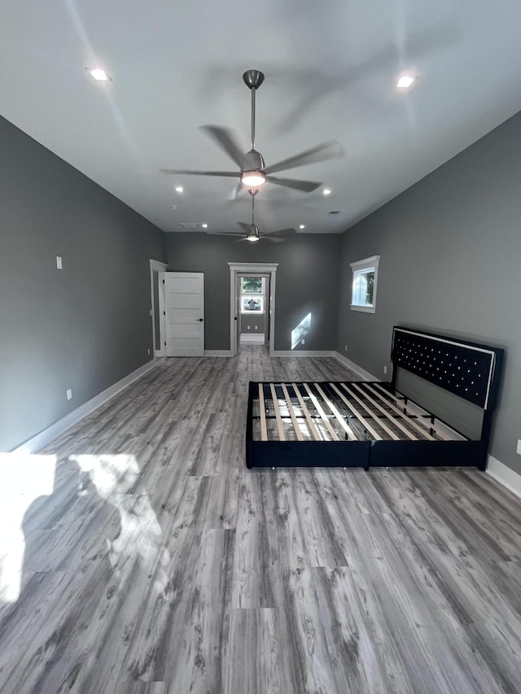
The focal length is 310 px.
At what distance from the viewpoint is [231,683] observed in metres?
1.17

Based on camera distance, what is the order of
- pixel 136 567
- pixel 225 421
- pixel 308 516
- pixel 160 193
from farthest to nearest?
pixel 160 193 → pixel 225 421 → pixel 308 516 → pixel 136 567

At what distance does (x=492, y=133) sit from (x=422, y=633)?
3.52m

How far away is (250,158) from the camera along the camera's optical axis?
6.68 feet

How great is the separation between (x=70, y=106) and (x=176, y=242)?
15.4ft

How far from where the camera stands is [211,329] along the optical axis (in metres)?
7.36

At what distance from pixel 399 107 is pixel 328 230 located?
178 inches

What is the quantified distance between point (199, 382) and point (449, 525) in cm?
393

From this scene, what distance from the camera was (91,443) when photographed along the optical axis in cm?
301

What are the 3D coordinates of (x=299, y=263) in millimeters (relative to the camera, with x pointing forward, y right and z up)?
(7191, 905, 1962)

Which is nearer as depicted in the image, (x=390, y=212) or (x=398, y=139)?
(x=398, y=139)

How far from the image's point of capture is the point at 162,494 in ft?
7.40

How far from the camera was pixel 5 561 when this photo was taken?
167 centimetres

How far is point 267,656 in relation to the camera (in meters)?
1.25

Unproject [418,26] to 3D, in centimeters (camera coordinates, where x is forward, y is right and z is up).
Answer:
(162, 83, 169)

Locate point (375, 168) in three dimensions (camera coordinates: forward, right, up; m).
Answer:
(3.42, 1.28, 1.98)

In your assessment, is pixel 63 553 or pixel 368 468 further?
pixel 368 468

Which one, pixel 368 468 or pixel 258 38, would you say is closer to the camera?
pixel 258 38

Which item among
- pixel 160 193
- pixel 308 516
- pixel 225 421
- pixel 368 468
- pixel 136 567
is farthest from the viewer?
pixel 160 193

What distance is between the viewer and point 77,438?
10.2ft

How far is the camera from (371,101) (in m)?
2.24

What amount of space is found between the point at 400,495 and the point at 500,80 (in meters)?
2.89

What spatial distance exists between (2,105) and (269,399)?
12.0ft
